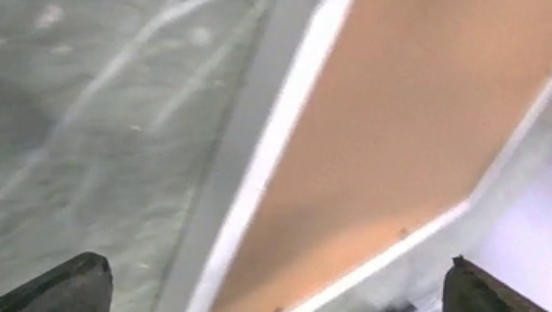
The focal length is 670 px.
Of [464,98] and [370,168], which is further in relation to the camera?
[464,98]

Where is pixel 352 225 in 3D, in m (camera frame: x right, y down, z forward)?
(0.042, 0.038, 0.362)

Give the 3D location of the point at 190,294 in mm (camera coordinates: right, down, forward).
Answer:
(-33, 54, 261)

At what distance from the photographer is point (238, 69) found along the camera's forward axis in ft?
0.664

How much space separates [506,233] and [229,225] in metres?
0.752

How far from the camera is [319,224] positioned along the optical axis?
0.325 meters

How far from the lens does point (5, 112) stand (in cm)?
14.9

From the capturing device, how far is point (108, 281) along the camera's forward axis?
149 mm

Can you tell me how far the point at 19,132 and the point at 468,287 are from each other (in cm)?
10.4

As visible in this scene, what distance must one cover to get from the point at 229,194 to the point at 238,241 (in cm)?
3.4

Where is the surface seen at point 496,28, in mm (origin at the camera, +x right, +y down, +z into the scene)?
(109, -62, 329)

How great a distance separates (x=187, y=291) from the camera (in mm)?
261

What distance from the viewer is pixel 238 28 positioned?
0.621 ft

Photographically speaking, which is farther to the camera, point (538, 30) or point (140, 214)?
point (538, 30)

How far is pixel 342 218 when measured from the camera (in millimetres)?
344

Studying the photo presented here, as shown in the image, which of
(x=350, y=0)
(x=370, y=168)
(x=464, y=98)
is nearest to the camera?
(x=350, y=0)

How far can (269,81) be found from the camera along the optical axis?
8.16 inches

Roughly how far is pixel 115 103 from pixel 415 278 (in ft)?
1.799

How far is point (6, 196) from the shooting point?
0.166 meters

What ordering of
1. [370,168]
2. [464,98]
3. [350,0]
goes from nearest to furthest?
[350,0], [370,168], [464,98]

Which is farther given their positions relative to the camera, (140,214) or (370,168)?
(370,168)

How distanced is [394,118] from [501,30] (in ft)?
0.260

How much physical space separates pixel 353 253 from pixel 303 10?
23.2 cm
